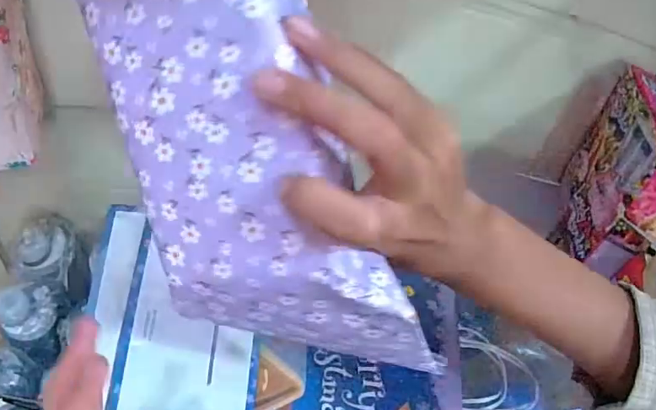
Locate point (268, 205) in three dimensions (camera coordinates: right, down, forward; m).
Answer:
(-0.023, 0.000, 0.198)

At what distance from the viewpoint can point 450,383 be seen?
0.482 m

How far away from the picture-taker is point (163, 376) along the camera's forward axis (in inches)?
15.56

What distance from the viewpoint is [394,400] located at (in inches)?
18.04

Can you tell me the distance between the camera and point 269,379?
43.6 cm

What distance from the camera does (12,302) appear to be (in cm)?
42.2

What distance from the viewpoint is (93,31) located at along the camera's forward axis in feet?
0.641

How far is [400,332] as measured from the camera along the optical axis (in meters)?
0.230

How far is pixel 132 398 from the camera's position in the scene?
0.372m

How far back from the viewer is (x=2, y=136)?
12.52 inches
